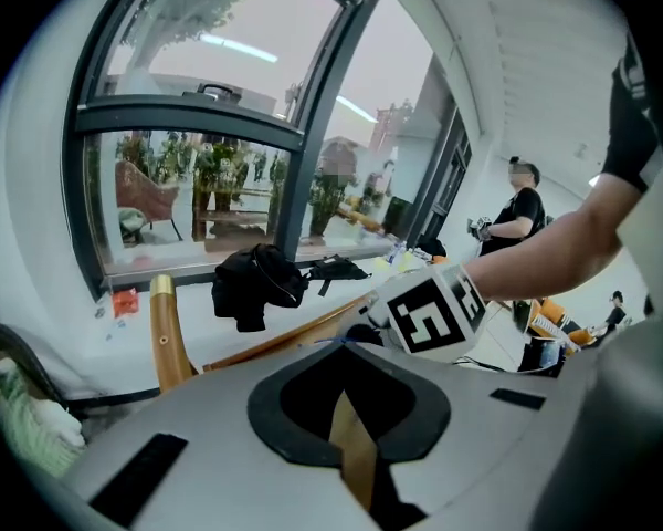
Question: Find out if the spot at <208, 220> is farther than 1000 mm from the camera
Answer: no

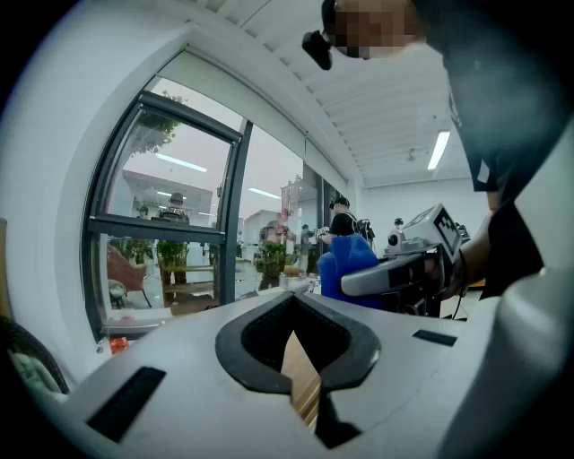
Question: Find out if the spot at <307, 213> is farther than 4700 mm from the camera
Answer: no

